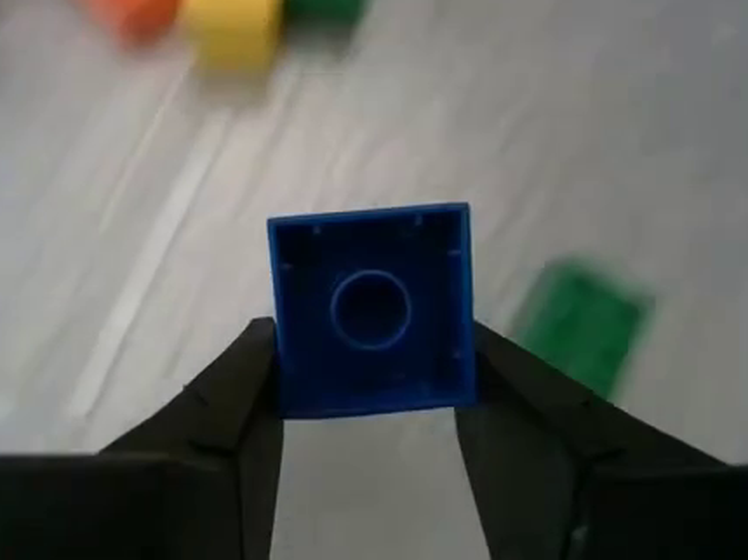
Q: A curtain drawn sideways across the camera's view hides the small square blue plastic brick near [369, 266] sooner than the green block near [581, 315]. Was it drawn from the right or left?
A: left
Q: In the picture, if the small square blue plastic brick near [369, 266] slid a little to the left, would the sideways gap between the small square blue plastic brick near [369, 266] and the green block near [581, 315] widen?
A: yes
